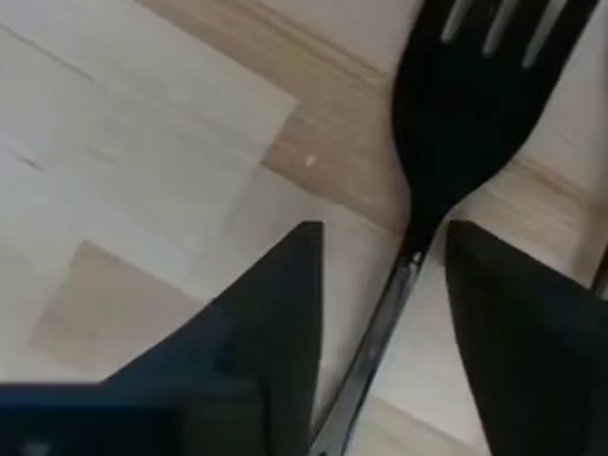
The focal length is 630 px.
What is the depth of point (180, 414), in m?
0.034
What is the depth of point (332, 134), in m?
0.101
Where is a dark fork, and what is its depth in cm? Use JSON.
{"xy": [473, 89], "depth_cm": 9.5}
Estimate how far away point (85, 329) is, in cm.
12.0
